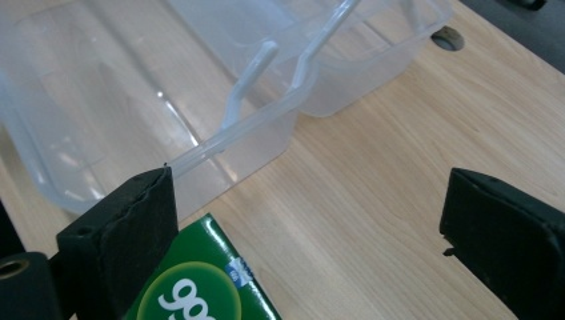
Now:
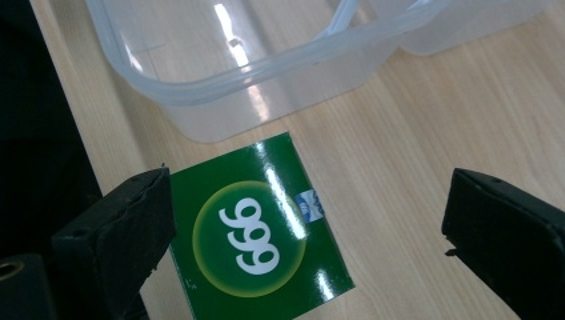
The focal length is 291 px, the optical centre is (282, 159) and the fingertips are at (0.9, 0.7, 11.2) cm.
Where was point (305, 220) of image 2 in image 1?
[237, 286]
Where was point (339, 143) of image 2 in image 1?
[274, 205]
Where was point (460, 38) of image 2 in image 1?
[355, 94]
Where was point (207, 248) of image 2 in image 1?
out of view
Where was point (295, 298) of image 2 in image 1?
out of view
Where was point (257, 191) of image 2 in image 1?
[191, 270]
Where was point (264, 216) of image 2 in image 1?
[200, 292]
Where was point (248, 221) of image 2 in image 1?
[186, 300]
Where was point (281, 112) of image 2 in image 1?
[218, 191]
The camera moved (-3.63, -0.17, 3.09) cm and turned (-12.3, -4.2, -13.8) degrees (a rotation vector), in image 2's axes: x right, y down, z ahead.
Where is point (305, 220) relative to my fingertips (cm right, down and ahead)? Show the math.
Same point in image 1: (237, 286)
Lens distortion: small
Without the rotation = (237, 286) rotated by (12.3, 4.2, 13.8) degrees = (241, 206)
Disparity in x = 241 - 305 = -64 px
Pixels from centre = 241 - 282 = -41 px
Depth = (focal length * move right - pixels from centre * move ahead) / disparity = (291 * (-3.63) - (-41) * 3.09) / (-64) = (-1056.33 - (-126.69)) / (-64) = -929.64 / (-64) = 14.5 cm
Right of the camera = (x - centre x) * depth / focal length = (305 - 282) * 14.5 / 291 = 1.1 cm
Down from the camera = (y - centre y) * depth / focal length = (220 - 159) * 14.5 / 291 = 3.0 cm
Offset = (right, down, depth) - fingertips = (1.1, 3.0, 14.5) - (0.9, 0.7, 11.2) = (0.2, 2.3, 3.3) cm
Between the fingers? no
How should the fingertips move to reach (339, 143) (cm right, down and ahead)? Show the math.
Same point in image 1: (274, 205)
Lens distortion: small
Without the rotation = (274, 205) rotated by (12.3, 4.2, 13.8) degrees = (292, 142)
Disparity in x = 292 - 339 = -47 px
Pixels from centre = 292 - 282 = 10 px
Depth = (focal length * move right - pixels from centre * move ahead) / disparity = (291 * (-3.63) - 10 * 3.09) / (-47) = (-1056.33 - 30.9) / (-47) = -1087.23 / (-47) = 23.1 cm
Right of the camera = (x - centre x) * depth / focal length = (339 - 282) * 23.1 / 291 = 4.5 cm
Down from the camera = (y - centre y) * depth / focal length = (143 - 159) * 23.1 / 291 = -1.3 cm
Offset = (right, down, depth) - fingertips = (4.5, -1.3, 23.1) - (0.9, 0.7, 11.2) = (3.6, -2.0, 11.9) cm
Between the fingers? no
